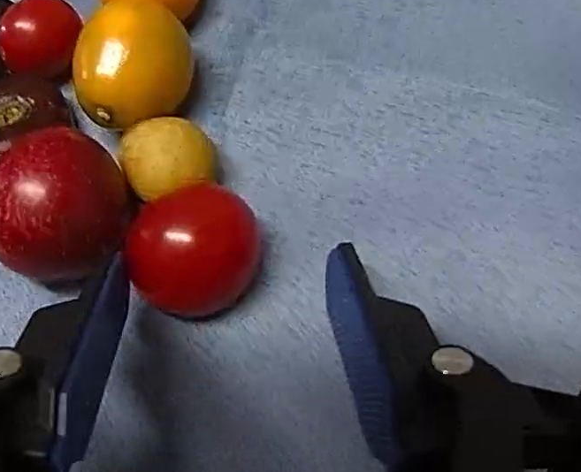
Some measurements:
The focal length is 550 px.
the point at column 270, row 14 distance from lens: 17.4cm
Euclidean the point at column 433, row 173–the point at column 286, row 355: 6.3cm
which farther the point at column 302, row 9 or the point at column 433, row 173: the point at column 302, row 9
distance from camera to the point at column 286, row 355: 13.2cm
depth to the point at column 363, row 66: 16.2cm
Euclidean distance the point at column 363, row 66 to the point at column 17, row 447: 14.1cm
